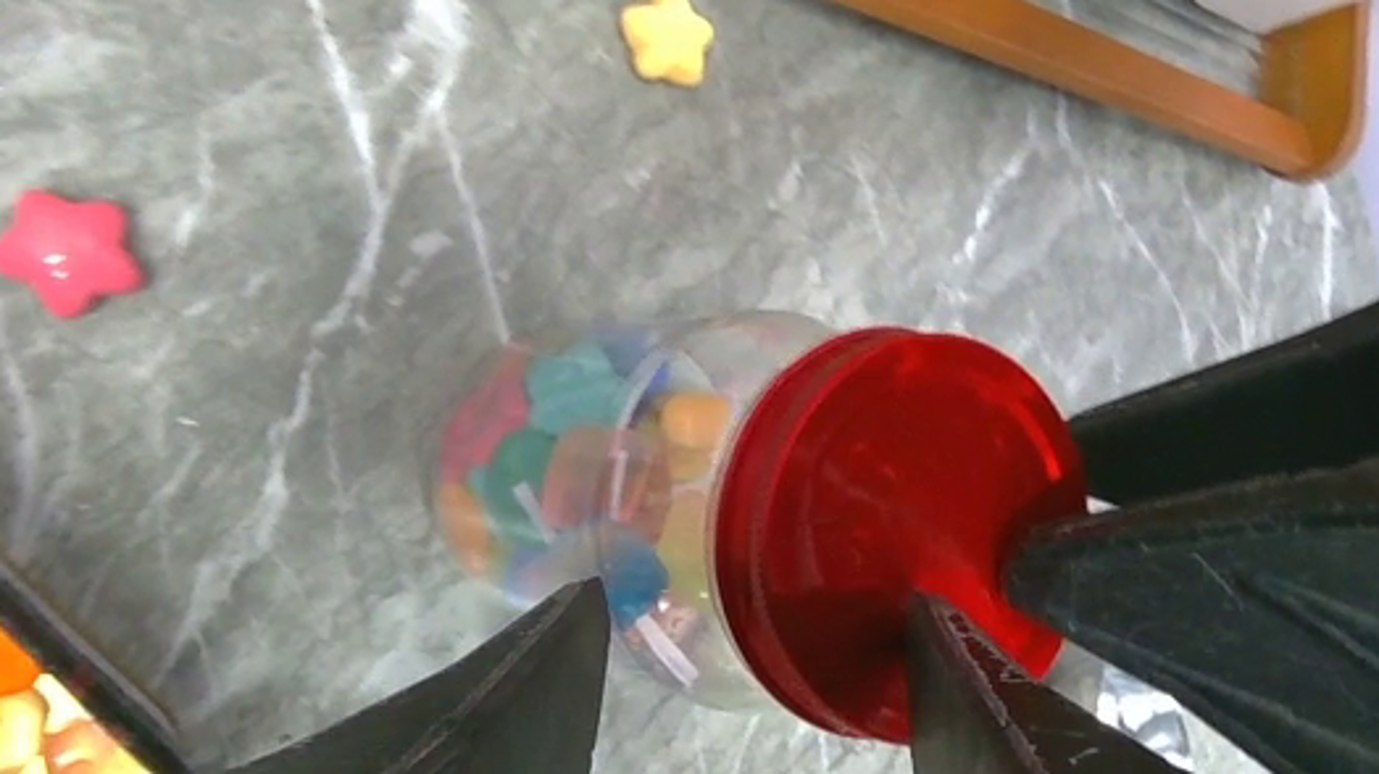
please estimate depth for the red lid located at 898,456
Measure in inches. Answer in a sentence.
From the viewpoint of this photo, the red lid located at 898,456 is 5.9 in away.

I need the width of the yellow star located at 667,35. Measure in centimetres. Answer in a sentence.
The true width of the yellow star located at 667,35 is 2.2 cm.

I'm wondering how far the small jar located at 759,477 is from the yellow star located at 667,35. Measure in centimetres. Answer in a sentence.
The real-world distance between the yellow star located at 667,35 and the small jar located at 759,477 is approximately 16.6 cm.

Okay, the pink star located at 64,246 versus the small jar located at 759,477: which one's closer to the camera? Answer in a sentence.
In the depth comparison of the pink star located at 64,246 and the small jar located at 759,477, the closer one is the small jar.

